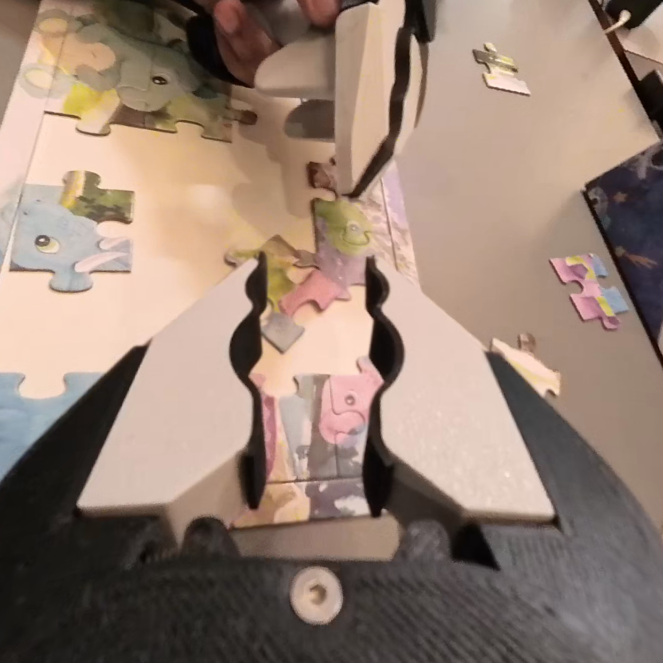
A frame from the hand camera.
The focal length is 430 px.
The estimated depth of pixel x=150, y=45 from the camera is 243 mm.
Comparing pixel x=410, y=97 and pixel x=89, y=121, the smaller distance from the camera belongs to pixel x=410, y=97.
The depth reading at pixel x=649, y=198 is 299 mm.
